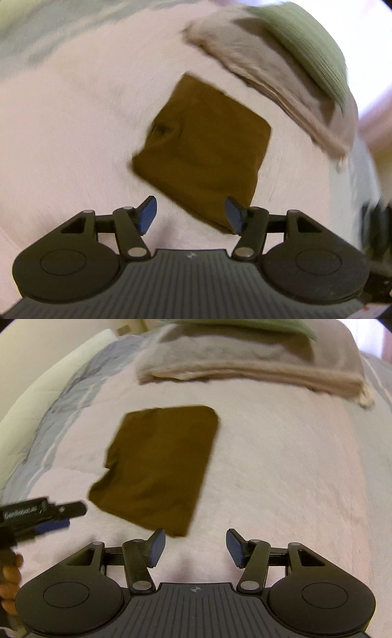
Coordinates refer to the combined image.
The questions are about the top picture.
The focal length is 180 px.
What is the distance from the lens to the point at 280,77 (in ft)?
1.556

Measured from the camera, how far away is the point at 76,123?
0.243 meters

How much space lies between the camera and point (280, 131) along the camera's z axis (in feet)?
1.419

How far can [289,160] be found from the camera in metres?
0.393

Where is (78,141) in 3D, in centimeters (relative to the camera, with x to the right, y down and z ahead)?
(-17.2, -3.2, 23.3)

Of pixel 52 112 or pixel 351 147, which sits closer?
pixel 52 112

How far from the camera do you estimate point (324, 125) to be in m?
0.500

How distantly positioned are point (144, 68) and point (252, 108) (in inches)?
10.78

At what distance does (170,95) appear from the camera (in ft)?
1.118

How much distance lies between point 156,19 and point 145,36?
153mm

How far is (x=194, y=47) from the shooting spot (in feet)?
1.555

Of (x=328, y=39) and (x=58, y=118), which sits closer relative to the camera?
(x=58, y=118)

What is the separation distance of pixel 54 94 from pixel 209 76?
1.174 ft

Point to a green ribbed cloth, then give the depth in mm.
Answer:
(306, 44), 386 mm

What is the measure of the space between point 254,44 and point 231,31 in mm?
78

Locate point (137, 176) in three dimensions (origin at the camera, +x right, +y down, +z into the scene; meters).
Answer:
(-0.079, 0.019, 0.248)

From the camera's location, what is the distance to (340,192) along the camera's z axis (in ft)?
1.479

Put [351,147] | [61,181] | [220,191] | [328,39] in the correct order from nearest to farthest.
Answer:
[61,181], [220,191], [328,39], [351,147]
